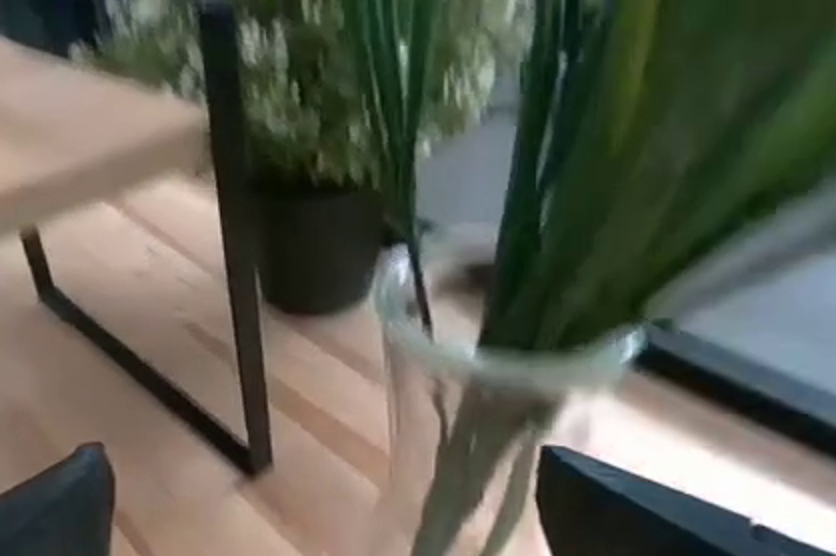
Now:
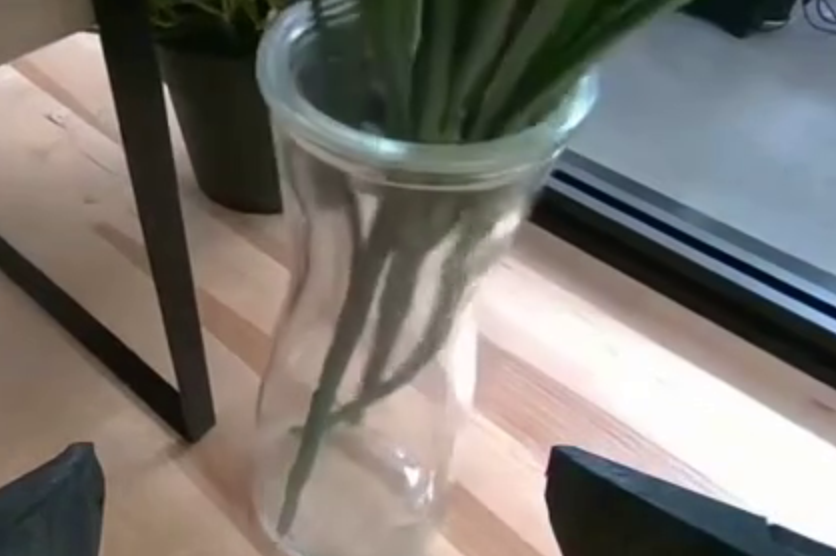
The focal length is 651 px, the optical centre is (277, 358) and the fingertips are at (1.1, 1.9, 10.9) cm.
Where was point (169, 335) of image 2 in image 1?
[245, 407]
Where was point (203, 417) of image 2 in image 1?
[264, 458]
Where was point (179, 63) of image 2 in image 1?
[256, 203]
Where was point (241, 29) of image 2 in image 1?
[303, 177]
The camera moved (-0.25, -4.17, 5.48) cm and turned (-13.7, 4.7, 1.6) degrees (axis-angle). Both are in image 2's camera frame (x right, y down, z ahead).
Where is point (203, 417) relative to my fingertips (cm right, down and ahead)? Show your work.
In image 1: (264, 458)
Lens distortion: small
With the camera's turn undone = (264, 458) rotated by (13.7, -4.7, -1.6) degrees = (211, 303)
Parallax in y = 303 - 417 = -114 px
Pixels from centre = 303 - 358 = -55 px
Depth = (focal length × move down - pixels from centre × move ahead) / parallax = (651 × (-4.17) - (-55) × 5.48) / (-114) = (-2714.67 - (-301.4)) / (-114) = -2413.27 / (-114) = 21.2 cm
Right of the camera = (x - centre x) × depth / focal length = (203 - 277) × 21.2 / 651 = -2.4 cm
Down from the camera = (y - centre y) × depth / focal length = (417 - 358) × 21.2 / 651 = 1.9 cm
From the fingertips = (right, down, depth) - fingertips = (-2.4, 1.9, 21.2) - (1.1, 1.9, 10.9) = (-3.5, 0.0, 10.3) cm
Would closing now pinch that exact spot? no
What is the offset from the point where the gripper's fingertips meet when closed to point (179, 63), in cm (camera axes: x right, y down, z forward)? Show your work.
In image 1: (256, 203)
Lens distortion: small, but the shift is too small to rely on once the turn is undone
Estimated depth ≈ 23.1 cm
Right of the camera = (x - centre x) × depth / focal length = (179 - 277) × 23.1 / 651 = -3.5 cm
Down from the camera = (y - centre y) × depth / focal length = (63 - 358) × 23.1 / 651 = -10.5 cm
From the fingertips = (right, down, depth) - fingertips = (-3.5, -10.5, 23.1) - (1.1, 1.9, 10.9) = (-4.6, -12.4, 12.2) cm
Would closing now pinch that exact spot? no
